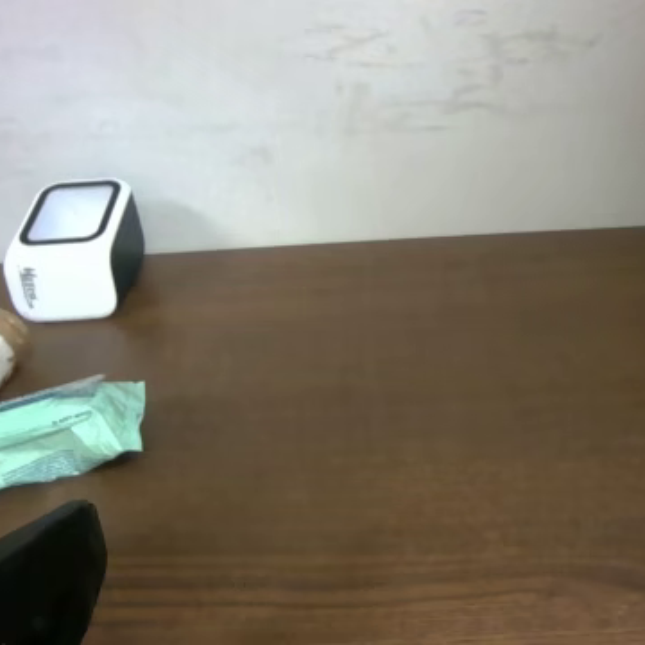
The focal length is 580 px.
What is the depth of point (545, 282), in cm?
53.4
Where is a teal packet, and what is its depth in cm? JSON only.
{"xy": [33, 439], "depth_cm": 32.7}
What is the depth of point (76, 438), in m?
0.33
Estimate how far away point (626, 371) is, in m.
0.41
